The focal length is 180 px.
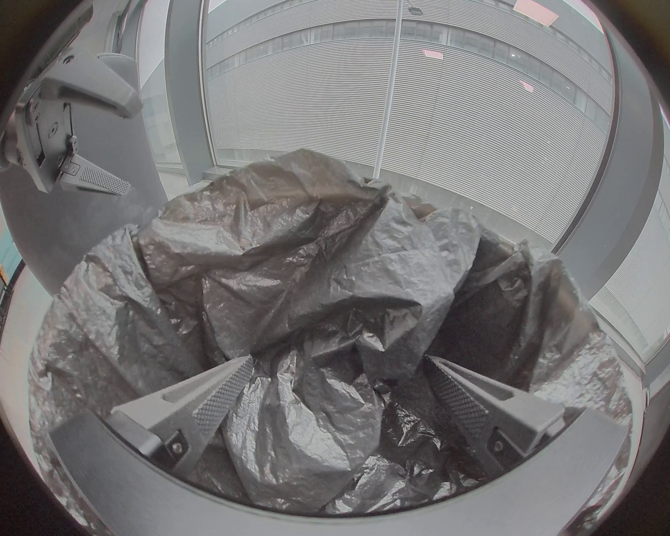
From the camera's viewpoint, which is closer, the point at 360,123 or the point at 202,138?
the point at 360,123

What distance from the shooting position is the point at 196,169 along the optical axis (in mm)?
673

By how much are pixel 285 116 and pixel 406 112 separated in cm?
37.8

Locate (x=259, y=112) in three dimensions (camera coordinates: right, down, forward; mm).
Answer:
(-267, -555, 488)

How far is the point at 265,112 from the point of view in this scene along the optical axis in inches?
18.96

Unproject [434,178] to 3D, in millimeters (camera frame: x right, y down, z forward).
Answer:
(257, -233, 400)

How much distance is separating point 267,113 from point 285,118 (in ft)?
0.271

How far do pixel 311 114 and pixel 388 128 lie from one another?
0.236 m

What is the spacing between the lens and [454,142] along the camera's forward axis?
0.322 metres

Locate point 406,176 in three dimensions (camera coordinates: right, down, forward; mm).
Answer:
(193, -249, 433)

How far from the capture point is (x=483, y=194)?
35.5 cm

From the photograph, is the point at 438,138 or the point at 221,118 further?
the point at 221,118

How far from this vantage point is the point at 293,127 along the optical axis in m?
0.484

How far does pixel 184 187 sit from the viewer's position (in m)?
0.702

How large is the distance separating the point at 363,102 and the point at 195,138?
76.3cm

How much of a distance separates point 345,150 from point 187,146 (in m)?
0.740

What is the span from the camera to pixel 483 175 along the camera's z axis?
32.9 cm

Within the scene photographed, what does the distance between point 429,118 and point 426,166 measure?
0.120 m

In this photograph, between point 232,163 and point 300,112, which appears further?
point 232,163

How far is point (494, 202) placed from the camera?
34.9 centimetres

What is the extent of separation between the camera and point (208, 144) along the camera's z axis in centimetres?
64.8
